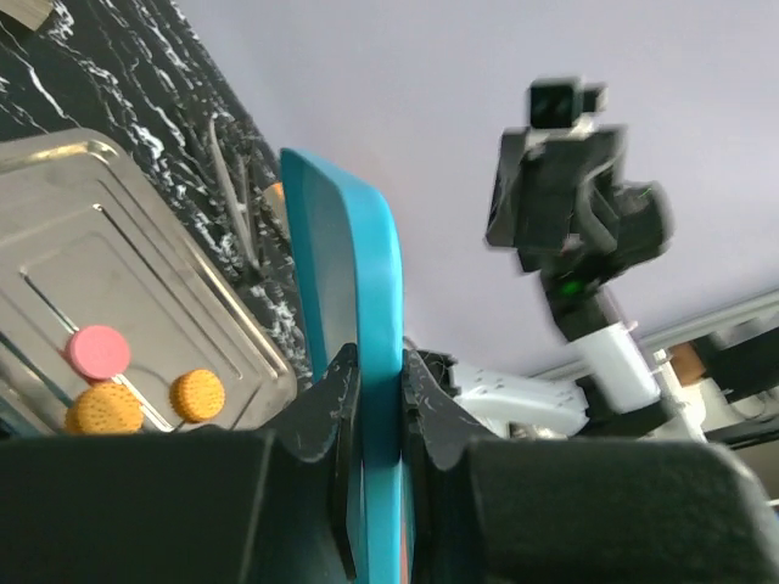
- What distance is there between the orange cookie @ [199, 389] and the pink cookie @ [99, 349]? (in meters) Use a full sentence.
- The orange cookie @ [199, 389] and the pink cookie @ [99, 349] sit about 0.093 meters from each other.
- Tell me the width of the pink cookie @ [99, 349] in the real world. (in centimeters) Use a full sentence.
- Side to side, the width of the pink cookie @ [99, 349] is about 4.3 centimeters.
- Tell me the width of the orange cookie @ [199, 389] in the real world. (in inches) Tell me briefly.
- Width-wise, the orange cookie @ [199, 389] comes in at 1.9 inches.
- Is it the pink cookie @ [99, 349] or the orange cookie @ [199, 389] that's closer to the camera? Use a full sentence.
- Between the pink cookie @ [99, 349] and the orange cookie @ [199, 389], the one that comes first in depth is the pink cookie.
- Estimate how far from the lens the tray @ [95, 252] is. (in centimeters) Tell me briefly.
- The tray @ [95, 252] appears at a camera distance of 41.1 centimeters.
